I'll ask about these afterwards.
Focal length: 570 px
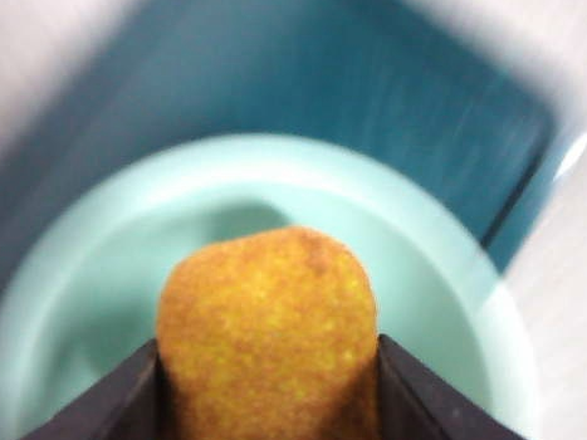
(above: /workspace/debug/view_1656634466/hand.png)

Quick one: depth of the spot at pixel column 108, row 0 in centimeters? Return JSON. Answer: {"estimate_cm": 20.7}
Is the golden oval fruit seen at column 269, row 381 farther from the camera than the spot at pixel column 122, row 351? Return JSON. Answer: {"estimate": false}
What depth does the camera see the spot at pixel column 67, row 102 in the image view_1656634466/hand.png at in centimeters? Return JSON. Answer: {"estimate_cm": 19.8}
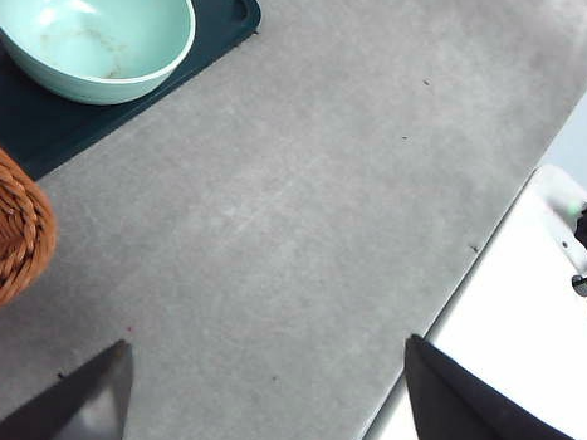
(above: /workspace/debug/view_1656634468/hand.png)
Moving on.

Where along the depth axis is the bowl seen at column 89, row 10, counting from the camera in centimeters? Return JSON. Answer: {"estimate_cm": 39.1}
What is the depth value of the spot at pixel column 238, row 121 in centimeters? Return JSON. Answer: {"estimate_cm": 41.9}
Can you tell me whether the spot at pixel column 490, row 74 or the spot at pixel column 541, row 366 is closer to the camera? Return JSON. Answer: {"estimate": "spot at pixel column 541, row 366"}
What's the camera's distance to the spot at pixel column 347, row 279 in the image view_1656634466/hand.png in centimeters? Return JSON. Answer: {"estimate_cm": 11.2}
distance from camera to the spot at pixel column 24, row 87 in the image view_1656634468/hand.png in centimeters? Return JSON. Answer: {"estimate_cm": 35.7}
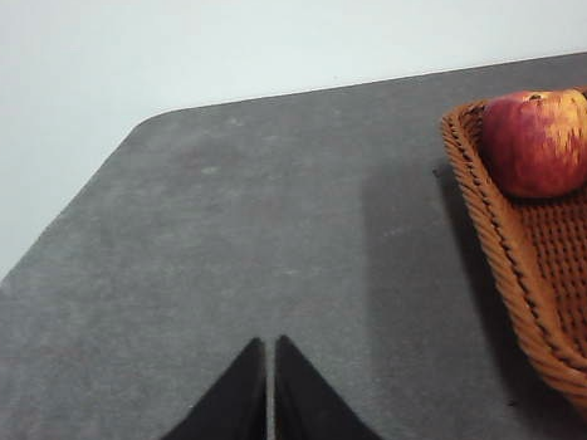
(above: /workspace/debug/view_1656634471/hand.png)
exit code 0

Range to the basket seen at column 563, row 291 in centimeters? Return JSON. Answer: {"estimate_cm": 31.0}
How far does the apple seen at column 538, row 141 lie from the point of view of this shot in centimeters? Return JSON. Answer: {"estimate_cm": 35.7}
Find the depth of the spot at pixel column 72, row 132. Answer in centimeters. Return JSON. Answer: {"estimate_cm": 76.6}
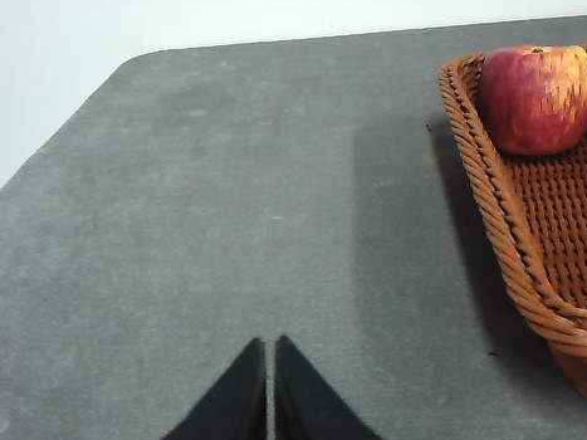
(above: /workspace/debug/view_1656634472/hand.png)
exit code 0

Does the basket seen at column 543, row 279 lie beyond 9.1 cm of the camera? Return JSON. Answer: {"estimate": true}
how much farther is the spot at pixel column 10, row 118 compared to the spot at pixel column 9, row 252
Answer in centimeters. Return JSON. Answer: {"estimate_cm": 41.8}
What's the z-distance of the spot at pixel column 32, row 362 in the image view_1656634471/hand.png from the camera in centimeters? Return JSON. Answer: {"estimate_cm": 34.1}
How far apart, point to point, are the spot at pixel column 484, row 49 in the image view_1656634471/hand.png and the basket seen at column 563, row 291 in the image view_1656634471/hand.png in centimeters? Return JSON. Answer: {"estimate_cm": 45.6}
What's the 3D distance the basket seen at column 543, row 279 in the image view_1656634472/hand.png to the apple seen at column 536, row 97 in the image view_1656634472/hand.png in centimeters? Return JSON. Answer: {"estimate_cm": 17.4}
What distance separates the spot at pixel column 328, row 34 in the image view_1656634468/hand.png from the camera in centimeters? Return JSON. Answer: {"estimate_cm": 49.7}
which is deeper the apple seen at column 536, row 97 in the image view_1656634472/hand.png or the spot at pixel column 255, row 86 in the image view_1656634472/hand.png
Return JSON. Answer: {"estimate": "spot at pixel column 255, row 86 in the image view_1656634472/hand.png"}
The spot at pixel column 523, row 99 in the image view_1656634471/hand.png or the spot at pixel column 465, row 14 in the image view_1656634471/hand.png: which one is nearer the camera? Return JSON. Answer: {"estimate": "spot at pixel column 523, row 99 in the image view_1656634471/hand.png"}
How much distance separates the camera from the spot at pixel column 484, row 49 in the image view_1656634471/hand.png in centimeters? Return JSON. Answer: {"estimate_cm": 68.8}
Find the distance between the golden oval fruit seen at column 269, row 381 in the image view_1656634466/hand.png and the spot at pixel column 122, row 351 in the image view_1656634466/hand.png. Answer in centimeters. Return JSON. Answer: {"estimate_cm": 9.8}
